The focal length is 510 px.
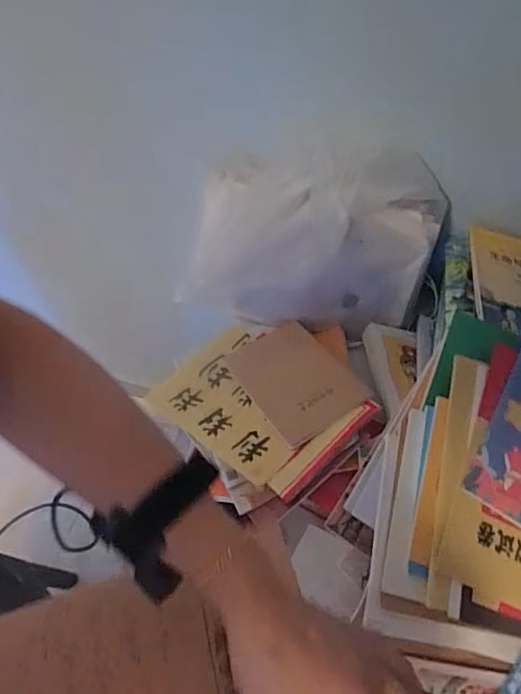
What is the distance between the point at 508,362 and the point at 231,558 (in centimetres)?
40.0

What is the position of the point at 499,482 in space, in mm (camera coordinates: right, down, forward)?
(237, 134, 494)

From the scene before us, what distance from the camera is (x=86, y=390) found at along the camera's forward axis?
0.31 meters

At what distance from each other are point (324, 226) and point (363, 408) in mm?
249

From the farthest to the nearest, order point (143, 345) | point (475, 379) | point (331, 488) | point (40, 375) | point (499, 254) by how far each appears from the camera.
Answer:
1. point (143, 345)
2. point (499, 254)
3. point (331, 488)
4. point (475, 379)
5. point (40, 375)

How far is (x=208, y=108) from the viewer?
0.45 m

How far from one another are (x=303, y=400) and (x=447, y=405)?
224 millimetres

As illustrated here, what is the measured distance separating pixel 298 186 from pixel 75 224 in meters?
0.31

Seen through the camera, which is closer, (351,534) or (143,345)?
(351,534)

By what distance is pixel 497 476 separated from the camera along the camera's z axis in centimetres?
49.6

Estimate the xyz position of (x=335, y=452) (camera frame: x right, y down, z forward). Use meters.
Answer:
(0.099, 0.136, 0.655)

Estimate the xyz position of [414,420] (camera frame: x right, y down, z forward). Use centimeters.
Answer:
(16.8, 7.9, 54.4)

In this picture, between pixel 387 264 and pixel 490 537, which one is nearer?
pixel 490 537

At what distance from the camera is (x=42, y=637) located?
0.35 metres

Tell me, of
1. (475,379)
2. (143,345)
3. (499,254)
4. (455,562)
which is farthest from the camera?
(143,345)

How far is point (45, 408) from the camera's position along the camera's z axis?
0.30m

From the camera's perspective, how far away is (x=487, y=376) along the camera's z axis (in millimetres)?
537

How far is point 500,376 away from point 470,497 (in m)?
0.14

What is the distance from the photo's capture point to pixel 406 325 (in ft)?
2.64

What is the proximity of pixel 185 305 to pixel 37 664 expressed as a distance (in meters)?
0.53

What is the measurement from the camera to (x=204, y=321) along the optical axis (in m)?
0.81

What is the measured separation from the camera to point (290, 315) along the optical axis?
810 mm
